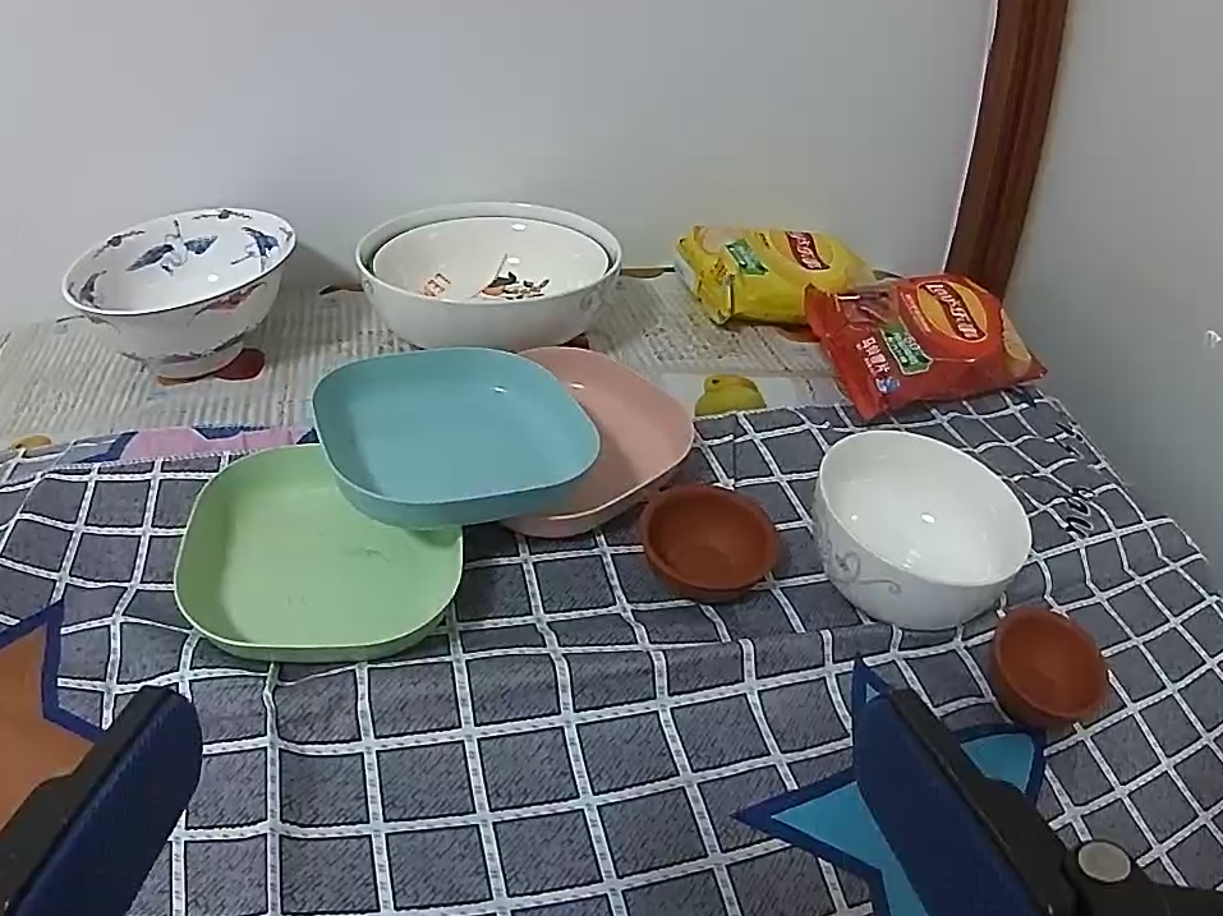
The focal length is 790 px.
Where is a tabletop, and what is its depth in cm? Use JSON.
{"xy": [543, 862], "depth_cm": 27.9}
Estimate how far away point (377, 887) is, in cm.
26.5
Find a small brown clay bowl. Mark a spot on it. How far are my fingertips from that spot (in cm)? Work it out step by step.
Where the fingertips would meet: at (527, 677), depth ≈ 13.1 cm
Small brown clay bowl: at (708, 539), depth ≈ 41.0 cm
Forward = object depth − fingertip depth = 41.0 − 13.1 = 27.9 cm
Right of the fingertips ≈ 9.6 cm
Down from the fingertips ≈ 0.1 cm
Straight-line distance = √(forward² + right² + down²) = √(27.9² + 9.6² + 0.1²) = 29.5 cm
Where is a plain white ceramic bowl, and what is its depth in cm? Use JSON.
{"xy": [919, 528], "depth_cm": 40.2}
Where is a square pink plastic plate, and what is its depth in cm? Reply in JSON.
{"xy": [626, 427], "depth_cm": 48.5}
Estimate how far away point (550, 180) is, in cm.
65.3
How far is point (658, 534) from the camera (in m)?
0.404
